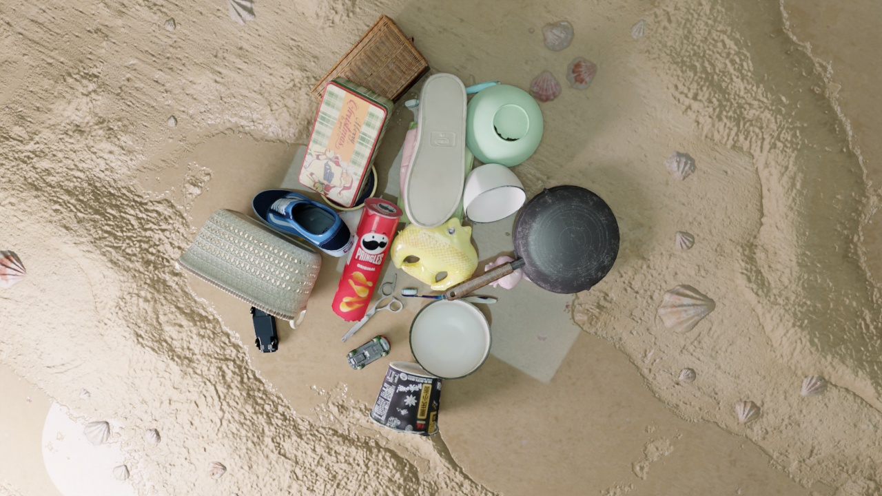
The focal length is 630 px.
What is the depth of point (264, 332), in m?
1.241
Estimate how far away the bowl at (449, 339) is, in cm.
119.5
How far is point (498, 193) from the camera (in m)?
1.111
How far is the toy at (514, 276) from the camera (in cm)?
119.2
